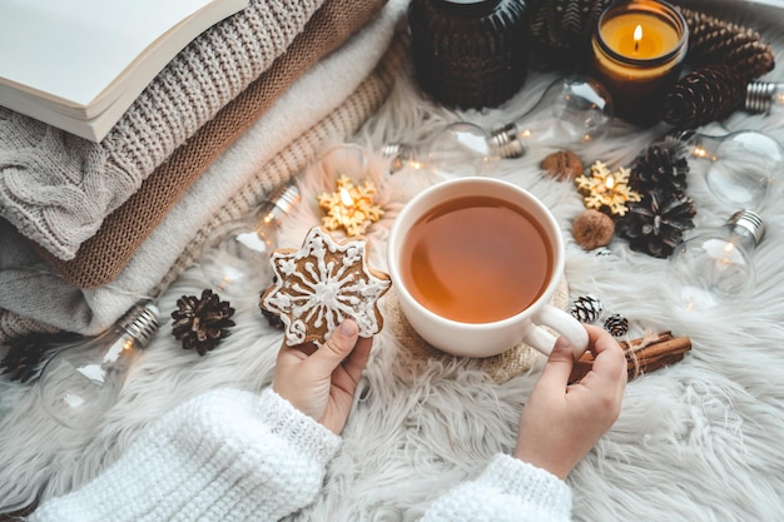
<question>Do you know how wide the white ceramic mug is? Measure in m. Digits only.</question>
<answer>0.107</answer>
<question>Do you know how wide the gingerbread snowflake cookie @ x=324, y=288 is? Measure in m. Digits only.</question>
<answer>0.078</answer>
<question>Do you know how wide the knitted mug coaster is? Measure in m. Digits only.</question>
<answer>0.103</answer>
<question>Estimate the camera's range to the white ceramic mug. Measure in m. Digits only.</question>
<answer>0.621</answer>
